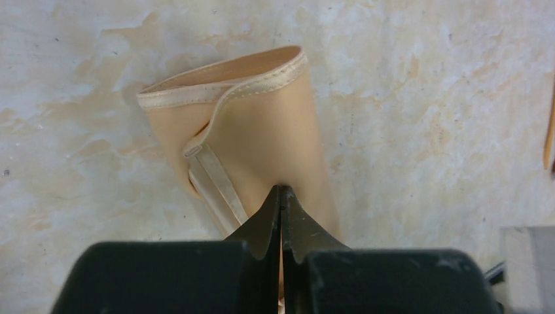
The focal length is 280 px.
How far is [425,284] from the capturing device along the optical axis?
0.100ft

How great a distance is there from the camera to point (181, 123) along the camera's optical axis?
14.6 centimetres

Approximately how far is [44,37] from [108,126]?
4.6 cm

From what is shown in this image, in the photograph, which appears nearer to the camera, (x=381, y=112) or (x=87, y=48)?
(x=87, y=48)

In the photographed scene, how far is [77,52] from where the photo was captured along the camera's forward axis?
0.435ft

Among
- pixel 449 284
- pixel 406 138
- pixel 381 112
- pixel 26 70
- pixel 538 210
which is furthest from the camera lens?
pixel 538 210

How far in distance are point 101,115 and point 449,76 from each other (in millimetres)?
291

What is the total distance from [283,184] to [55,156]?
11.2 centimetres

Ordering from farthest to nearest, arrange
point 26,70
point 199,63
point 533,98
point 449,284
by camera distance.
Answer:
point 533,98 > point 199,63 > point 26,70 > point 449,284

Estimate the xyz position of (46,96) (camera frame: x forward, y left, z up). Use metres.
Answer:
(0.130, 0.110, 0.028)

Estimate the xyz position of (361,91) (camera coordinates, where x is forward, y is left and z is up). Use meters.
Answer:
(0.222, -0.062, 0.052)

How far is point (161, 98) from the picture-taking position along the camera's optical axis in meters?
0.14

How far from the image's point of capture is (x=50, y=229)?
139mm

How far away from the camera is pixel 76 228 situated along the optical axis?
0.475 feet

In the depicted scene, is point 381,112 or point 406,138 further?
point 406,138

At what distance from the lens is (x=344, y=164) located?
22.6cm

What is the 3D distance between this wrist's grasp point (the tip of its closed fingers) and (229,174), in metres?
0.03

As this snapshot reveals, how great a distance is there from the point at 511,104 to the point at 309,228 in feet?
1.25

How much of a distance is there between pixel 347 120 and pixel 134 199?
0.16 meters

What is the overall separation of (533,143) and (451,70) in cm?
23.0

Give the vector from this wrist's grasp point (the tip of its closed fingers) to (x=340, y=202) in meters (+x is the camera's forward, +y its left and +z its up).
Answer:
(0.081, -0.047, -0.018)

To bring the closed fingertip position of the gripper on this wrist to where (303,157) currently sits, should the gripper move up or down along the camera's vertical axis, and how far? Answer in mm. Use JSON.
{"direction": "up", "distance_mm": 19}

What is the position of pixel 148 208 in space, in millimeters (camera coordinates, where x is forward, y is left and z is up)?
(160, 76, -29)

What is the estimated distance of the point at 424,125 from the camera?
26.6cm

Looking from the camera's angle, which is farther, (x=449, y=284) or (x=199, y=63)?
(x=199, y=63)

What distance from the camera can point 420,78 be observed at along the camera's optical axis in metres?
0.25

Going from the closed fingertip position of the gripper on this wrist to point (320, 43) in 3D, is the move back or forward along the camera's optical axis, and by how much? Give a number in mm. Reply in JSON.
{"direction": "forward", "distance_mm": 47}
